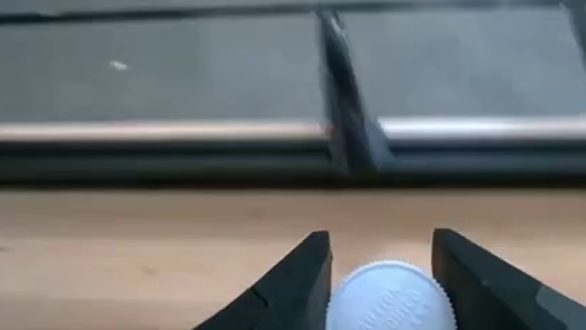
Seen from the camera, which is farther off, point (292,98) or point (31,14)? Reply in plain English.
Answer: Measured from the camera, the farther of point (292,98) and point (31,14) is point (31,14).
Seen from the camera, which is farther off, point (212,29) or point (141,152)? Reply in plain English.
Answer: Measured from the camera, the farther of point (212,29) and point (141,152) is point (212,29).
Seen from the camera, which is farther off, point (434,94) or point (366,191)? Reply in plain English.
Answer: Measured from the camera, the farther of point (434,94) and point (366,191) is point (434,94).
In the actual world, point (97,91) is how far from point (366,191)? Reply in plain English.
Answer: The vector from point (97,91) to point (366,191) has a length of 1008 millimetres.
